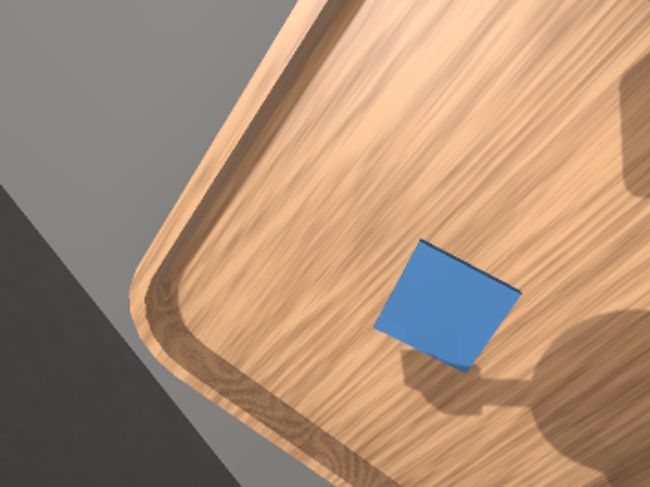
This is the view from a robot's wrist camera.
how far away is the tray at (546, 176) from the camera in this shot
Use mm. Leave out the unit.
195
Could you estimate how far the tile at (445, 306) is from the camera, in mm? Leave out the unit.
225
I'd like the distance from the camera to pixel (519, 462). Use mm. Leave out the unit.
250
